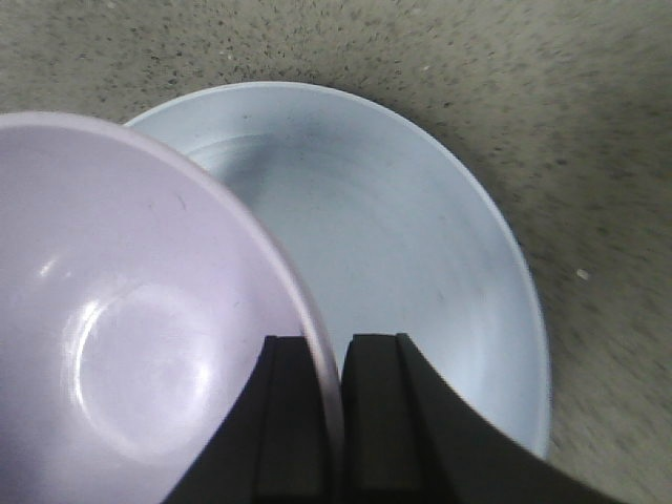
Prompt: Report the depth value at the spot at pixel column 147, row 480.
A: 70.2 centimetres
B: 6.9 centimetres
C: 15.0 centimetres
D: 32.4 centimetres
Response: C: 15.0 centimetres

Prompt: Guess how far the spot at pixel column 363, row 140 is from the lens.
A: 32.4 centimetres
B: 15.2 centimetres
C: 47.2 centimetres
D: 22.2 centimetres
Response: D: 22.2 centimetres

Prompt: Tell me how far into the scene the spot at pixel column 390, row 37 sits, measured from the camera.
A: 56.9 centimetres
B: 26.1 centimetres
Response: B: 26.1 centimetres

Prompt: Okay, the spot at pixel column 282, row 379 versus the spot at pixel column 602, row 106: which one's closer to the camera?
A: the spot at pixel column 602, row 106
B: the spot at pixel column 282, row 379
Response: B: the spot at pixel column 282, row 379

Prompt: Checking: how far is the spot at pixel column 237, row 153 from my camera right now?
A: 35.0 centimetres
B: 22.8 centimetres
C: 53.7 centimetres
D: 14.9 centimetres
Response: B: 22.8 centimetres

